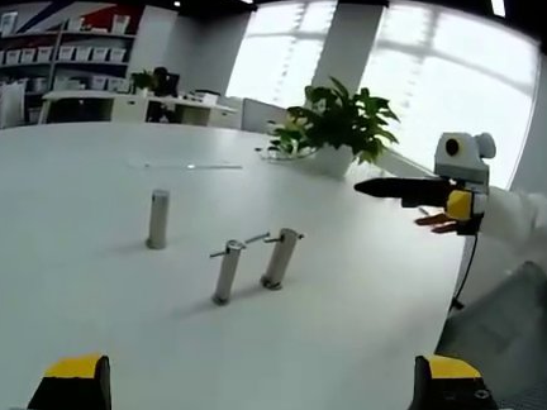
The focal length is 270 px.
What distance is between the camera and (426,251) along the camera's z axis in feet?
1.88

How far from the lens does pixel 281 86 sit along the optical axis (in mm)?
3521

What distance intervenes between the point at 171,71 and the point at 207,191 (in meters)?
5.59

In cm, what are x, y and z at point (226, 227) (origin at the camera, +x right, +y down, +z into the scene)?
(-6.7, 3.1, 37.7)

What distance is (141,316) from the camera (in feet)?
0.62

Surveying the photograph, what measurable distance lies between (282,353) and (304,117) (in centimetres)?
86.8

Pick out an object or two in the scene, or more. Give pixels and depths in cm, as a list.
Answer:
- pins (227,271): 22.4 cm

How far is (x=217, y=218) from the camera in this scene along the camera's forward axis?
39.4 centimetres

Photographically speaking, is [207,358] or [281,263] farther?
[281,263]

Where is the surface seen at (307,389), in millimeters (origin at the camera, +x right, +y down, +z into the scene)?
(29, 142, 173)

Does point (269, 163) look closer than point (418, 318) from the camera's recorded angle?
No

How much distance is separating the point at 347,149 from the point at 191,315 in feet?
2.77

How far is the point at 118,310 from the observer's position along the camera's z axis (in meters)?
0.18

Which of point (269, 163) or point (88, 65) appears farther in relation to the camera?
point (88, 65)

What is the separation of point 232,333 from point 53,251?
211mm

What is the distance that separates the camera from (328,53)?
2.84m

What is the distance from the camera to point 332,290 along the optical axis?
31.1 centimetres

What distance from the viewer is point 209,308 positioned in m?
0.23
